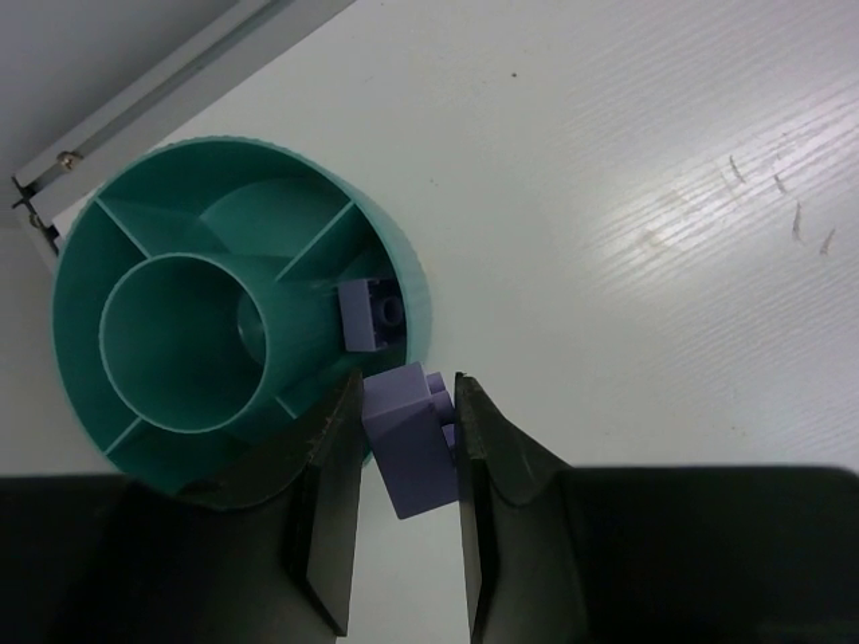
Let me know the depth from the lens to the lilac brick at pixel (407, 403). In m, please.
0.133
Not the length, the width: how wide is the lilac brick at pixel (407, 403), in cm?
1.9
